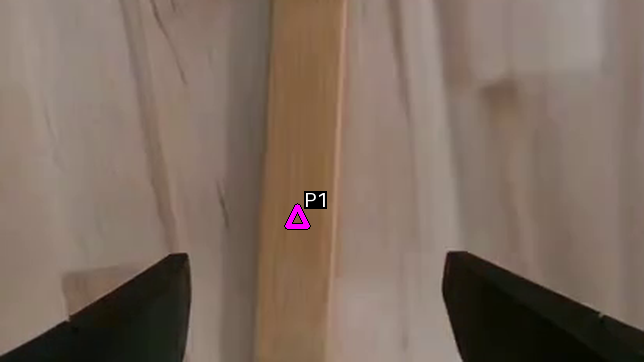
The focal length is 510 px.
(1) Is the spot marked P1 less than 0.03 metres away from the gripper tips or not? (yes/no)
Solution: no
